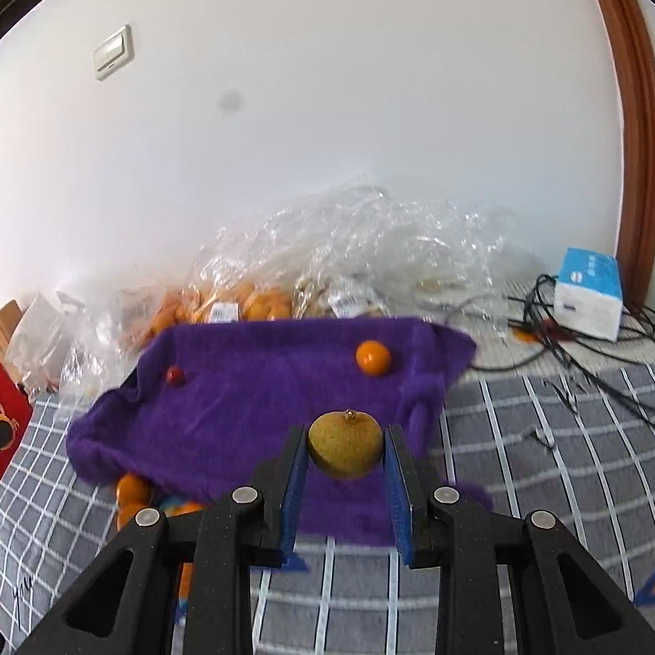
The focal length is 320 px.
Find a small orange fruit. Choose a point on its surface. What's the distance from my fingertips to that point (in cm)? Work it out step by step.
Where the fingertips would meet: pixel (348, 440), depth ≈ 12.9 cm
Small orange fruit: pixel (372, 357), depth ≈ 29.9 cm
Forward = object depth − fingertip depth = 29.9 − 12.9 = 17.0 cm
Right of the fingertips ≈ 2.4 cm
Down from the fingertips ≈ -3.1 cm
Straight-line distance = √(forward² + right² + down²) = √(17.0² + 2.4² + (-3.1)²) = 17.4 cm
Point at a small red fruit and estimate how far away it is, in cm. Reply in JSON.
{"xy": [175, 375], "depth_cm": 33.8}
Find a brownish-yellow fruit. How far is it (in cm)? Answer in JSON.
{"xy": [346, 443], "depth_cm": 10.7}
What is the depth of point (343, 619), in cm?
14.8
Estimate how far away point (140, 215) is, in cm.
44.7
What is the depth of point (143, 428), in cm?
29.7
